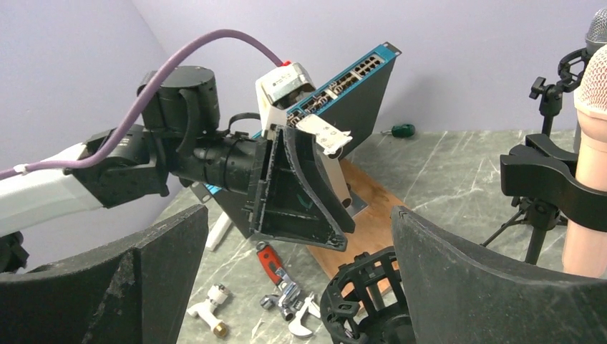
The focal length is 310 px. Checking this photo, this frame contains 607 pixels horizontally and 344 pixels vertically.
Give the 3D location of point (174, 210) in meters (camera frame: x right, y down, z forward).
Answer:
(-0.415, 0.122, 0.952)

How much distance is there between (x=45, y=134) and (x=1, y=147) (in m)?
0.08

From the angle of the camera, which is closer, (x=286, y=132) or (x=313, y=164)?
(x=286, y=132)

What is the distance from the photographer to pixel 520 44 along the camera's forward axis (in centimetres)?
60.3

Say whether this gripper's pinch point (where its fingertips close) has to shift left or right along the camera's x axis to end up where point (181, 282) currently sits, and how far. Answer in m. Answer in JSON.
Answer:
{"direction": "left", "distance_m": 0.043}

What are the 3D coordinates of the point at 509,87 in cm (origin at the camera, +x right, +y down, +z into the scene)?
(43.5, -18.0, 66.9)

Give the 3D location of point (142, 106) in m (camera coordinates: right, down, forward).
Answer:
(-0.148, -0.057, 0.275)

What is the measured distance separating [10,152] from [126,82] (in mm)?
332

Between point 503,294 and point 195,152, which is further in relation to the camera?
point 195,152

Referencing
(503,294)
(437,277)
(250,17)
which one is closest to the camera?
(503,294)

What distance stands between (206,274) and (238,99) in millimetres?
573

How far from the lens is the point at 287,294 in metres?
0.58

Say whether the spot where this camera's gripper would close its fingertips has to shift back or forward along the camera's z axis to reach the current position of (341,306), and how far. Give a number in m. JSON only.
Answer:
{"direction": "forward", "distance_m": 0.083}

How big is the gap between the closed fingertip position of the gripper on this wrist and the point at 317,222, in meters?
0.13

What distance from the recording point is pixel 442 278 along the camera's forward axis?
0.09m

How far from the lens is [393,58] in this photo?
0.61m

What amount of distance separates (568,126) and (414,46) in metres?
0.38

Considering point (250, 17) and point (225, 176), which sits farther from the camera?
point (250, 17)

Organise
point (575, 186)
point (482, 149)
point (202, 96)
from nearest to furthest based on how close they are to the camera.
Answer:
point (575, 186), point (202, 96), point (482, 149)

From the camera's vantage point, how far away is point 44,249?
0.73 metres

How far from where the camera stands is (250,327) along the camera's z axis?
0.59m

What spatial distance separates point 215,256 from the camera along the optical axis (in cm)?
75.2

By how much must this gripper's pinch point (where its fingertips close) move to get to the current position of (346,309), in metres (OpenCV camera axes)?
(0.034, 0.084, 0.081)

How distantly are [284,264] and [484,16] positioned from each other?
64.0 cm

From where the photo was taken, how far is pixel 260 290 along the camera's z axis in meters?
0.64

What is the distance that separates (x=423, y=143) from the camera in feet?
2.61

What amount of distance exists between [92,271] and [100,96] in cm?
94.6
